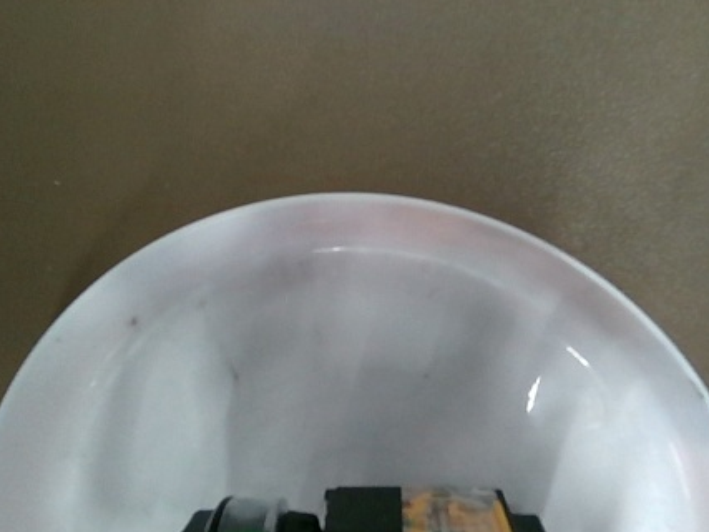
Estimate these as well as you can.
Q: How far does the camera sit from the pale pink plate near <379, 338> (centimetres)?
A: About 15.5 centimeters.
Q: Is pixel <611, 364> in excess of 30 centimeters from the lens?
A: No.
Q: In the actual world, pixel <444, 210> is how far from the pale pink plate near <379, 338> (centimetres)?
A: About 3.6 centimeters.
